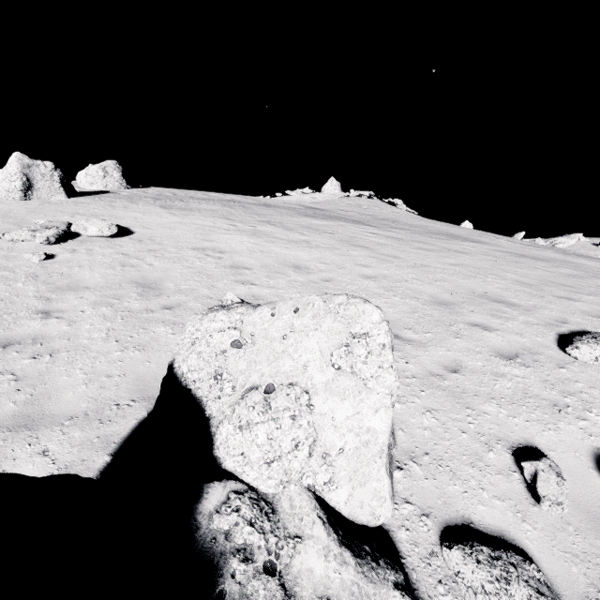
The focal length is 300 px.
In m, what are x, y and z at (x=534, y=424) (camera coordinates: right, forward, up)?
(3.38, 4.31, -1.79)

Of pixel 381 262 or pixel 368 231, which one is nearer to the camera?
pixel 381 262

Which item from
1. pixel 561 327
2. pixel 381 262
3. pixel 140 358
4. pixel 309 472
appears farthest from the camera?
pixel 381 262

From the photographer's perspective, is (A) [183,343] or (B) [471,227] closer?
(A) [183,343]

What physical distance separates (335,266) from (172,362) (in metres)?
6.98

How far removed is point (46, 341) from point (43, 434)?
2.27m

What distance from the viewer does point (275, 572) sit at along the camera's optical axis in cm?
215

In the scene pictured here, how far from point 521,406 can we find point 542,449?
30.3 inches

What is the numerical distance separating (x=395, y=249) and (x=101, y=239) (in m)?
11.1

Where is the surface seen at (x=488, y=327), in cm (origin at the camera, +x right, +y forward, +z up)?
(421, 669, -62)

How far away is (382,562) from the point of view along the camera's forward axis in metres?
2.58

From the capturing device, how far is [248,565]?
2.13 metres

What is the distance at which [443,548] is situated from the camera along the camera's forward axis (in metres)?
2.84

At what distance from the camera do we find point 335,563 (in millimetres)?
2324

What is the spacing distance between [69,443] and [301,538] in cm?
308

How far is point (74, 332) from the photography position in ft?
18.5

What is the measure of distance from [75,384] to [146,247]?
674cm

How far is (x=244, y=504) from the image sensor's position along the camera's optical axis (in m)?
2.45

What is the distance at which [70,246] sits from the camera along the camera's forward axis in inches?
386

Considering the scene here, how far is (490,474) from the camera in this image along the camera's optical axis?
11.8ft

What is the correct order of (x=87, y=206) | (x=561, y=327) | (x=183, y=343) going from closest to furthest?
(x=183, y=343)
(x=561, y=327)
(x=87, y=206)

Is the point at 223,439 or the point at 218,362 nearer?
the point at 223,439

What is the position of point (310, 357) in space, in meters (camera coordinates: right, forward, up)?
(0.11, 2.96, -0.57)
